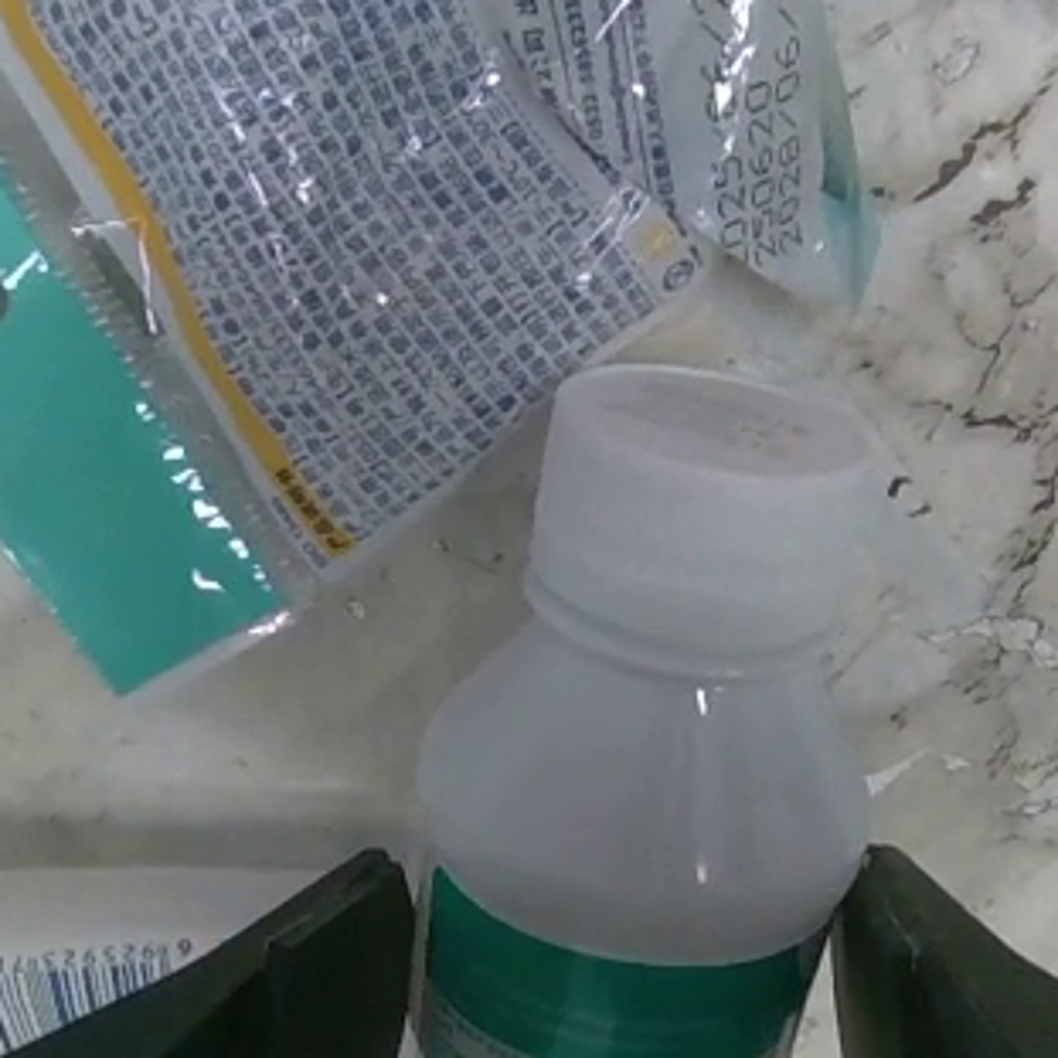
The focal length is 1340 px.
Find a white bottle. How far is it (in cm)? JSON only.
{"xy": [644, 790], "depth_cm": 11.7}
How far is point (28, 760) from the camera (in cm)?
14.9
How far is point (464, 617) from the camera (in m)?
0.149
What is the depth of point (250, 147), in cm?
11.0
